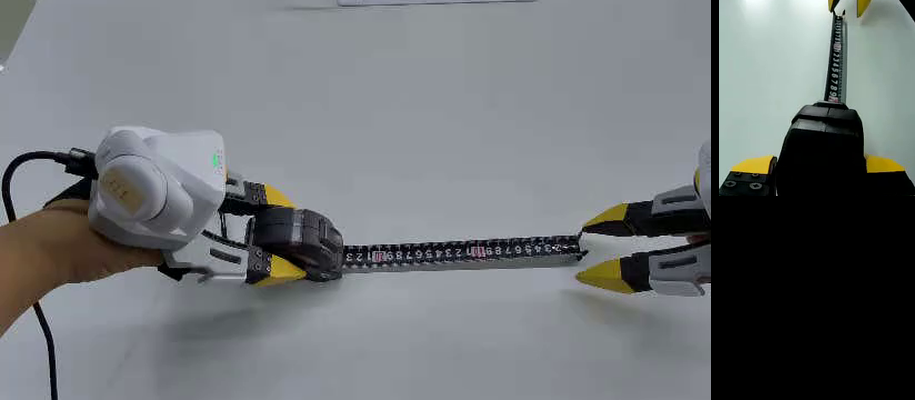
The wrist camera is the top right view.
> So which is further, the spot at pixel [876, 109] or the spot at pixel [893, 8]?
spot at pixel [893, 8]
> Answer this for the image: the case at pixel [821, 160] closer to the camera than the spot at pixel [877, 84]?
yes
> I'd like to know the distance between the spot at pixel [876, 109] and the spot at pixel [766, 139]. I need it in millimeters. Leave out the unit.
124
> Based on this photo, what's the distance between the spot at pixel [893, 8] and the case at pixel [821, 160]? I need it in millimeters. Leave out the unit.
427
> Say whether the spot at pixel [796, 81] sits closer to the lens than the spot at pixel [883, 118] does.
no
